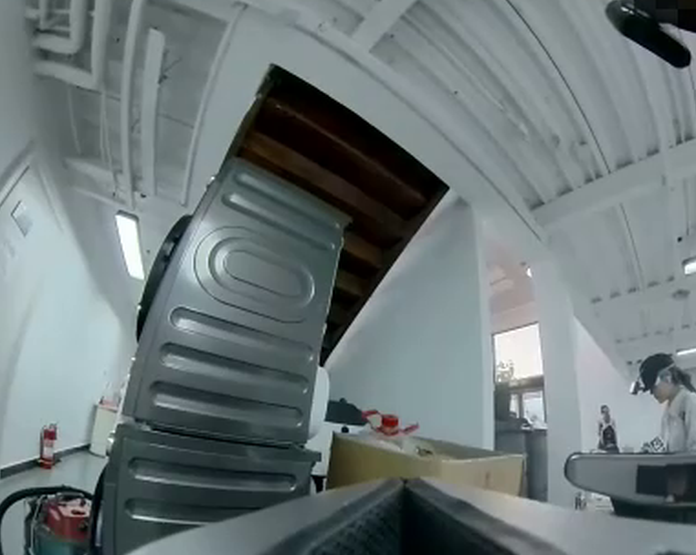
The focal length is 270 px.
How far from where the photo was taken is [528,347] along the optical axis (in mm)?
3592

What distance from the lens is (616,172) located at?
143.4 centimetres

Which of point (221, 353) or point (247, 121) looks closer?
point (221, 353)

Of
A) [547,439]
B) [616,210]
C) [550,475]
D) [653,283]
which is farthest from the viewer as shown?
[653,283]

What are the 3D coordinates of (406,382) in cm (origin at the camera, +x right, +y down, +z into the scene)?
(34.3, 62.9, 155.2)

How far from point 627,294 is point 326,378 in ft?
13.21

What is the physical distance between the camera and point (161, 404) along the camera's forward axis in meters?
0.55

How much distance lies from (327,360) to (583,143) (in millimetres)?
2700

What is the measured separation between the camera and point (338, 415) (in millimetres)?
1389

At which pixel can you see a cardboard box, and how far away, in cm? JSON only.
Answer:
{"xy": [432, 462], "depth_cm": 57.4}

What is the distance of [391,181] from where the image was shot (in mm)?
1787

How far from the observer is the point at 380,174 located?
1758 millimetres

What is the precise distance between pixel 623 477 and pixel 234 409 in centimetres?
73.9

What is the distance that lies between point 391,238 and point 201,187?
1402mm

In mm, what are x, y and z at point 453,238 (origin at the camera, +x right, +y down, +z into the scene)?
(695, -284, 1792)

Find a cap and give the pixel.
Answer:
(656, 369)

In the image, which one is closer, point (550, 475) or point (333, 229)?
point (333, 229)

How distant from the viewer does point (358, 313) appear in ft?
7.33

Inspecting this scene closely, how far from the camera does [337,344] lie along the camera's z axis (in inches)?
90.74
